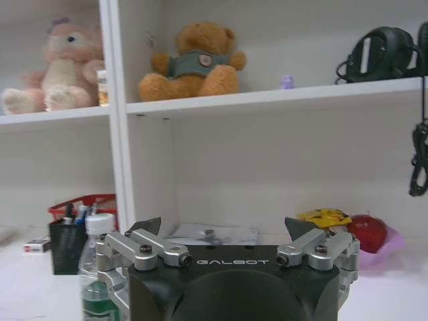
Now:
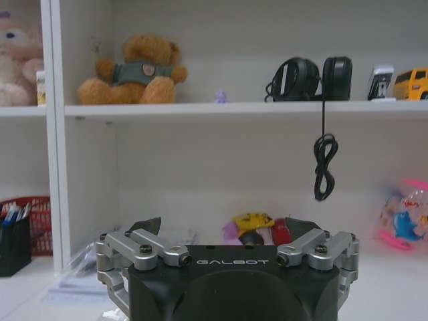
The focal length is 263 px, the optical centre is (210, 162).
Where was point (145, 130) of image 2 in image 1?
[201, 124]
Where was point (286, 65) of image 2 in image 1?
[368, 38]
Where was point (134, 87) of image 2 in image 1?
[192, 80]
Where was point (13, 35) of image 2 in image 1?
[73, 39]
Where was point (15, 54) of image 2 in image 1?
[75, 57]
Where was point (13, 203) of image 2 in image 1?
[80, 202]
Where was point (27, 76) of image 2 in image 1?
[87, 78]
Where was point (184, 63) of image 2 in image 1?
[242, 50]
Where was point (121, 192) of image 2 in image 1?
[179, 189]
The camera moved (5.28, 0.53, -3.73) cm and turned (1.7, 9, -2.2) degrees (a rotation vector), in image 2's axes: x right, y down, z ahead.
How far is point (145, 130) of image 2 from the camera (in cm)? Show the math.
Same point in image 1: (201, 124)
Lens distortion: small
With the camera's turn undone = (201, 124) rotated by (-1.7, -9, 2.2) degrees = (161, 130)
Disparity in x = 161 - 145 = 16 px
Pixels from centre = 161 - 210 = -49 px
Depth = (focal length * move right - pixels from centre * move ahead) / disparity = (263 * 5.28 - (-49) * (-3.73)) / 16 = (1388.64 - 182.77) / 16 = 1205.87 / 16 = 75.4 cm
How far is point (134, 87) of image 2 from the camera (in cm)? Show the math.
Same point in image 1: (192, 80)
Lens distortion: small
With the camera's turn undone = (192, 80) rotated by (-1.7, -9, 2.2) degrees = (153, 85)
Disparity in x = 153 - 134 = 19 px
Pixels from centre = 153 - 210 = -57 px
Depth = (focal length * move right - pixels from centre * move ahead) / disparity = (263 * 5.28 - (-57) * (-3.73)) / 19 = (1388.64 - 212.61) / 19 = 1176.03 / 19 = 61.9 cm
